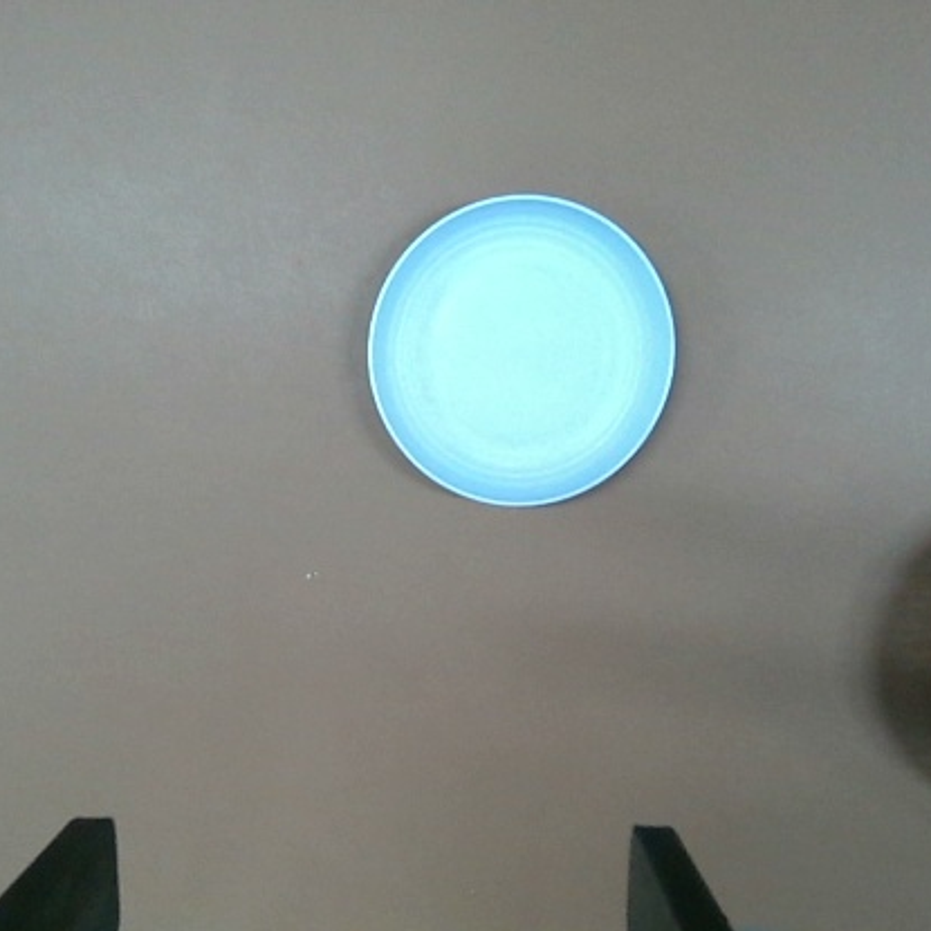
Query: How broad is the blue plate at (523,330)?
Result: around 0.199 metres
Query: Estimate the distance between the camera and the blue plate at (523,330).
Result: around 0.581 metres
